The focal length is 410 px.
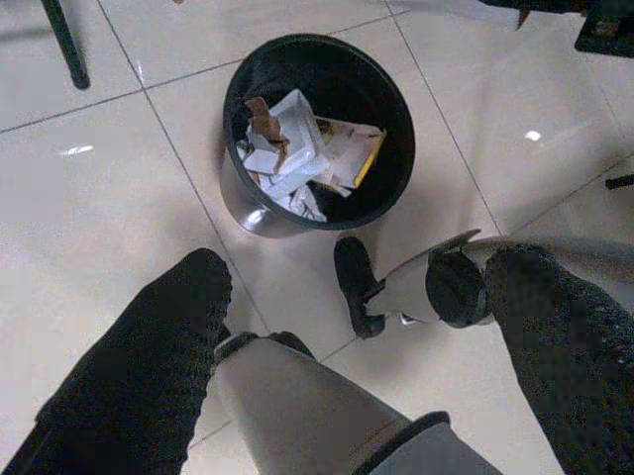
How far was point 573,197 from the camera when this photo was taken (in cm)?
95.8

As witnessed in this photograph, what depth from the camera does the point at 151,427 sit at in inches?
2.46

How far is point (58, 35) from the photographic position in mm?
544

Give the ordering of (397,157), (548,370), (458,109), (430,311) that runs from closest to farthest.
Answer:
(548,370) → (430,311) → (397,157) → (458,109)

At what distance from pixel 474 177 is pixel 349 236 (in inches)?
13.15

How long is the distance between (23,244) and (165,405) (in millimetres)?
649

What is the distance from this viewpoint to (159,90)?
0.656 meters

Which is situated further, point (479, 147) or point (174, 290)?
point (479, 147)

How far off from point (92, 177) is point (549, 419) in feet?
2.217

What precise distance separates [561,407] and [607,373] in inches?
0.48

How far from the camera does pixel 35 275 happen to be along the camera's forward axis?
57.7cm

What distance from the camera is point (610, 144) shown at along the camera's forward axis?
101.3cm

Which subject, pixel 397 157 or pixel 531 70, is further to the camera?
pixel 531 70

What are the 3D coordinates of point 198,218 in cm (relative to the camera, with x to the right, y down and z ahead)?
(-19.6, -3.1, 65.6)

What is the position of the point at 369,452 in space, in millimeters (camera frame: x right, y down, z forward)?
(20, 85, 158)

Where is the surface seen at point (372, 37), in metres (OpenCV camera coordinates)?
(0.110, -0.410, 0.820)

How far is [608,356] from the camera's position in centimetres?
6.3

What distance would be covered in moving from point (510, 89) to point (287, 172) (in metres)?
0.652

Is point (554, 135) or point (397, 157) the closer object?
point (397, 157)

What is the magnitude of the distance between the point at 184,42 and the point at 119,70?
119 mm

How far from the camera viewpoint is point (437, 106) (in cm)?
85.6

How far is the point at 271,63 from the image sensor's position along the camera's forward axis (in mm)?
565

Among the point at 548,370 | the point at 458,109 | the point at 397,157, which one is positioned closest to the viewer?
the point at 548,370
